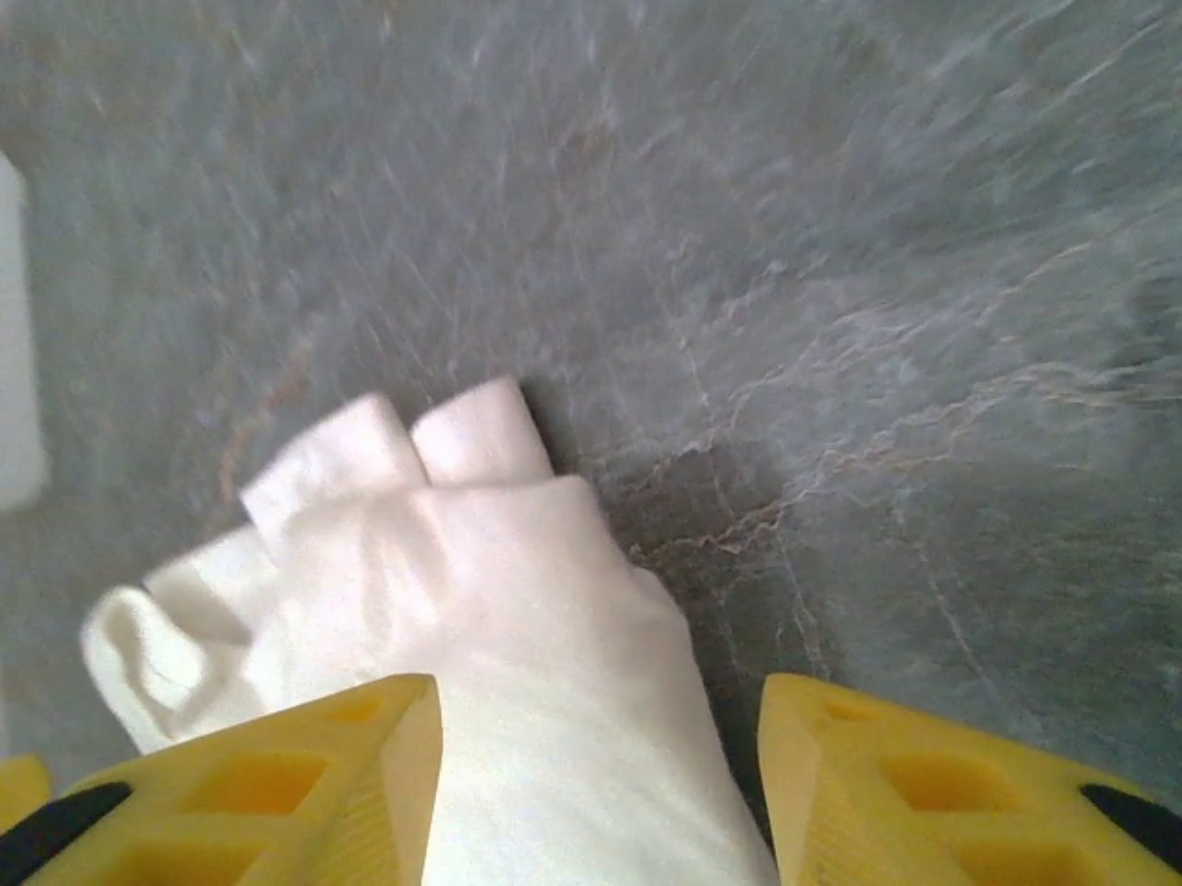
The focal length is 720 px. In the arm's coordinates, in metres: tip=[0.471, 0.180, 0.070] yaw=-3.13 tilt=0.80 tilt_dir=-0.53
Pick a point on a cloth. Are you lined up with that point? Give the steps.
Cloth: pixel (433, 549)
Spot straight below the gripper: (774, 620)
Offset right in the image ≈ -0.062 m
Offset up in the image ≈ 0.009 m
Image right, in the arm's axes = (cos(yaw), sin(yaw)) = (cos(-3.13), sin(-3.13)) = (-1.000, -0.012)
Image up, in the arm's axes = (-sin(yaw), cos(yaw)) = (0.012, -1.000)
Move = offset right * image right + offset up * image up = -0.062 * (-1.000, -0.012) + 0.009 * (0.012, -1.000) = (0.062, -0.008) m
Goal = tip + move = (0.471, 0.180) + (0.062, -0.008) = (0.533, 0.172) m
Length of the move = sqrt(0.062^2 + (-0.008)^2) = 0.063 m
Lined up (within 0.02 m)? 0.063 >= 0.02, so no
